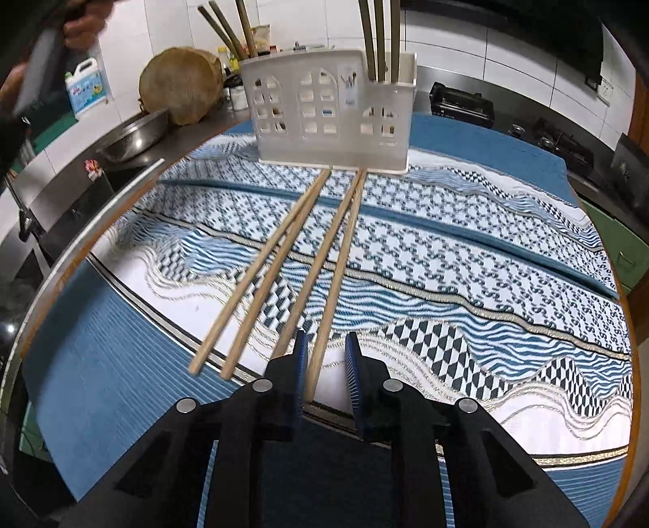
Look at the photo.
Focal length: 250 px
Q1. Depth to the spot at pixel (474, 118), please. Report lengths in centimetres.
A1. 53.0 centimetres.

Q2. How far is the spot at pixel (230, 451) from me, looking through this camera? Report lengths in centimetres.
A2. 4.9 centimetres.

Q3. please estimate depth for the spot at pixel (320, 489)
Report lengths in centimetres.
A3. 9.7 centimetres.

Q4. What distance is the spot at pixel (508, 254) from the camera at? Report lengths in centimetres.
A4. 18.1 centimetres.

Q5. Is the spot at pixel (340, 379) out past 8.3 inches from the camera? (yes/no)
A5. No.

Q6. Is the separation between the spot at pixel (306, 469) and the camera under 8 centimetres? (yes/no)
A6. No.

